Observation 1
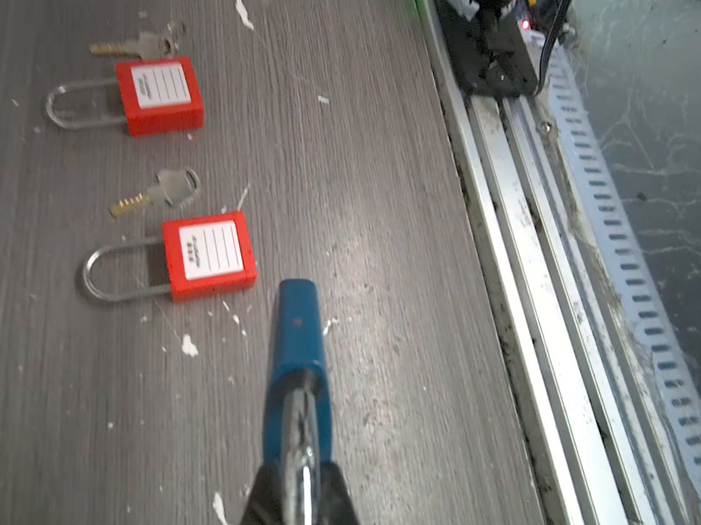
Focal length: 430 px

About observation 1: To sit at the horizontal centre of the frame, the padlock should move right.
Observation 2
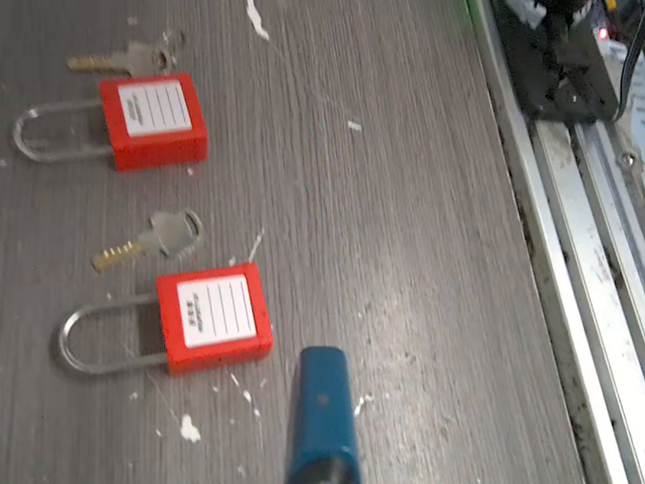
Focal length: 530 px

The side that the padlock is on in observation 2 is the left.
